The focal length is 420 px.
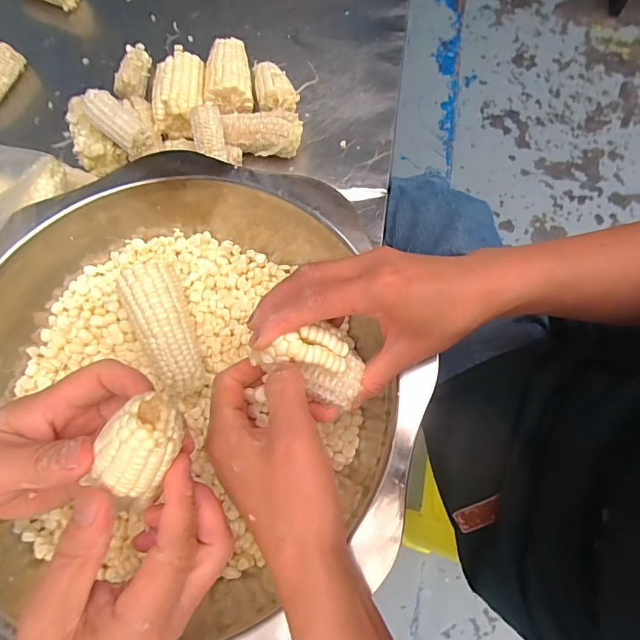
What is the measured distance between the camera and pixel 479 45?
1.330 meters

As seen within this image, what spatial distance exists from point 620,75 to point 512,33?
0.352 meters

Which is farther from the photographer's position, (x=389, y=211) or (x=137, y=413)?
(x=389, y=211)

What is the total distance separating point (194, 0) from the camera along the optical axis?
55.7cm

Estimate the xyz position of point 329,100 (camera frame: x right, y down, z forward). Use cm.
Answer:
(1.2, -26.5, 50.5)

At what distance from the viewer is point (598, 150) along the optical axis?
121.5 cm

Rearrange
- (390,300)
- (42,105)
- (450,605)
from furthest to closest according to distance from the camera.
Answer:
1. (450,605)
2. (42,105)
3. (390,300)

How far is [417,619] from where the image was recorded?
2.936ft

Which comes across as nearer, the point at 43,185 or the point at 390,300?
the point at 390,300

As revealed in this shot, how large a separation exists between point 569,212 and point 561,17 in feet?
2.364

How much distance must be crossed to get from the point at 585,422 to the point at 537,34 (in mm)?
1500

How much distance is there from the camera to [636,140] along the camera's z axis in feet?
4.017

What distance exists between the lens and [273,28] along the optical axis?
21.34 inches

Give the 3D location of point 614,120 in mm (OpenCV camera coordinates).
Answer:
(874, -591, 1241)

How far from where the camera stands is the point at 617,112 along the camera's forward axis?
1246mm

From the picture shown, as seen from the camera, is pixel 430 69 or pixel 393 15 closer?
pixel 393 15

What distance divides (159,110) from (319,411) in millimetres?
386

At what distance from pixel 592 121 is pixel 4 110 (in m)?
1.436

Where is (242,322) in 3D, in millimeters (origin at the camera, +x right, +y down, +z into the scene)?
(-73, 3, 393)

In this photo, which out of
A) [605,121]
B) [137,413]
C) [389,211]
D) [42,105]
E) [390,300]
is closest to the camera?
[137,413]

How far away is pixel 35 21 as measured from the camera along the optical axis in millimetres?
571

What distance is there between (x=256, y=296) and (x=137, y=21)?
0.461 m

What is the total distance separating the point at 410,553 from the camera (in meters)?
0.924
